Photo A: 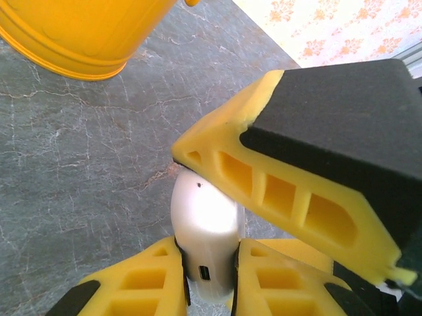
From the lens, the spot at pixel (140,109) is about 19.4 centimeters away.
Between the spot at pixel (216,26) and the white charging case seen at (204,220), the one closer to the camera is the white charging case seen at (204,220).
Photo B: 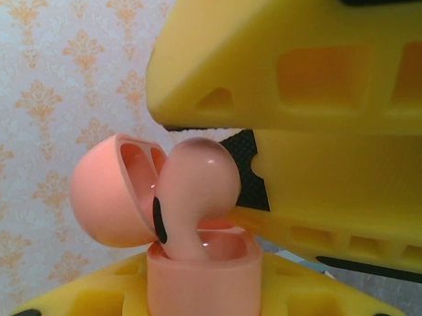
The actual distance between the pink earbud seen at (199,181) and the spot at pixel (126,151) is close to 1.8 centimeters.
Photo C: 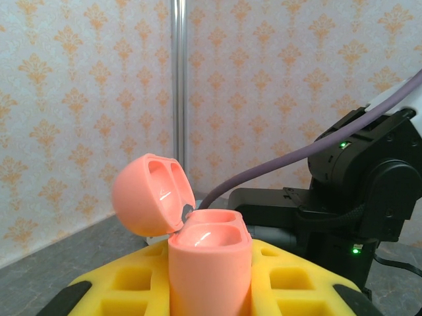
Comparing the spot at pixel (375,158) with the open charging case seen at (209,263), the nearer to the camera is the open charging case seen at (209,263).
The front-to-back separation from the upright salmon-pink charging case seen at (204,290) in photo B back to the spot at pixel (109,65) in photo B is 46.4 centimeters.
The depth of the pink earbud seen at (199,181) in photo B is 5.8 centimeters.
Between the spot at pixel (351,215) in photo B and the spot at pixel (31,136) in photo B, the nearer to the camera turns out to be the spot at pixel (351,215) in photo B.
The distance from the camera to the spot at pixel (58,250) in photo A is 12.2 centimeters.
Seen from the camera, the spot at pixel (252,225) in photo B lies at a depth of 8.2 centimeters.
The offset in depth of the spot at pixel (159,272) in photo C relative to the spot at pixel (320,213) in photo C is -12.9 centimeters.
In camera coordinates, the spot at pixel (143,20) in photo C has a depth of 69.6 centimeters.
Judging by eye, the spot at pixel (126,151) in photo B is 6.9 centimeters from the camera.
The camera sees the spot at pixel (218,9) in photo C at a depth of 73.2 centimeters.
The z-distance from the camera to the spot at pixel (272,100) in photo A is 6.0 centimeters.
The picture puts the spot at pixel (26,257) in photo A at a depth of 11.2 centimeters.
